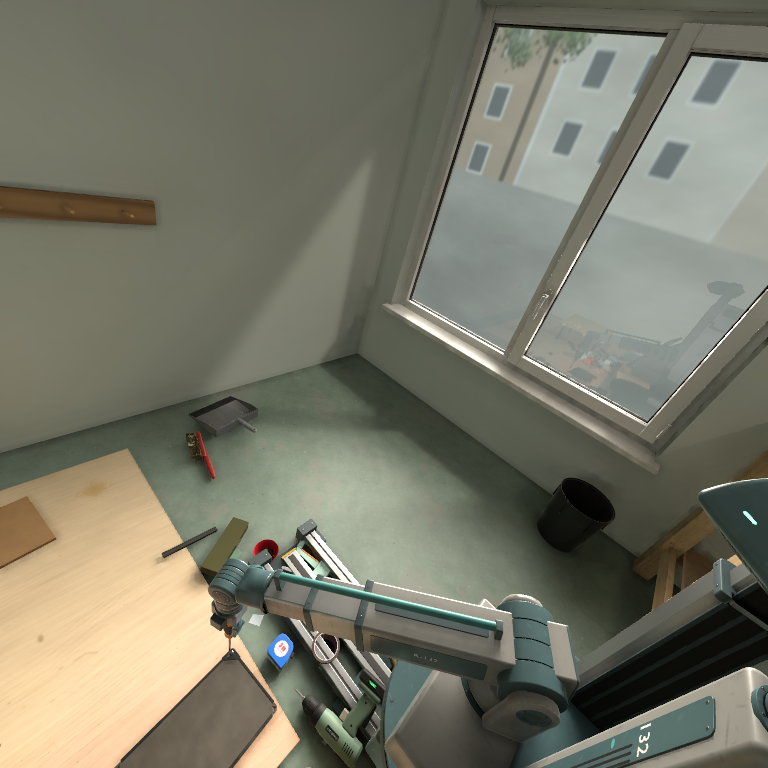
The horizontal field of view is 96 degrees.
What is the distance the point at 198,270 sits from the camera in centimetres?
147.6

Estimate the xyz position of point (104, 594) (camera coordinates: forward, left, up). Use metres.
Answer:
(1.037, 0.836, -0.630)

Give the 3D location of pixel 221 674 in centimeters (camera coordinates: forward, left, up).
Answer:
(95.1, 44.6, -79.7)

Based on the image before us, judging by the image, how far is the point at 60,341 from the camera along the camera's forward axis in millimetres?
1261

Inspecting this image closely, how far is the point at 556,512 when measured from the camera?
1570 mm

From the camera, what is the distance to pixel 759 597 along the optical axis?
0.467 metres

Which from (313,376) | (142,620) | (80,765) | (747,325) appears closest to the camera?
(80,765)

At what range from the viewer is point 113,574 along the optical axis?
3.554 feet

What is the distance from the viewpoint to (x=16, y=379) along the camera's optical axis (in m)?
1.229

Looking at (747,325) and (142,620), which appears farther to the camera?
(747,325)

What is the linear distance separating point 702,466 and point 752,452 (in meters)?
0.164

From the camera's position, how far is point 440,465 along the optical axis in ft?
6.153

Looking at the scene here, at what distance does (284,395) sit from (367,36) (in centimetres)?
170.6

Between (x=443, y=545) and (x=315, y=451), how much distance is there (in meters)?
0.735

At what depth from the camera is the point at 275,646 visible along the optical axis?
3.350 ft

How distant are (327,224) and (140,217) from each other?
2.822ft

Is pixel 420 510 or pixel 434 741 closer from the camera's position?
pixel 434 741

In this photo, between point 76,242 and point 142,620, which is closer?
point 142,620

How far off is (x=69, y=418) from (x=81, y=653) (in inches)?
35.70

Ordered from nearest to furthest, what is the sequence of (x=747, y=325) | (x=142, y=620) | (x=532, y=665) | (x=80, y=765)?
(x=532, y=665) → (x=80, y=765) → (x=142, y=620) → (x=747, y=325)

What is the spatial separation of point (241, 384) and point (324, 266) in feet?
2.702

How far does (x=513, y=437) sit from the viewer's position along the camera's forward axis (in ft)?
6.477

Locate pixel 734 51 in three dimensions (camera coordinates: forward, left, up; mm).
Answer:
(1151, -1164, 1104)
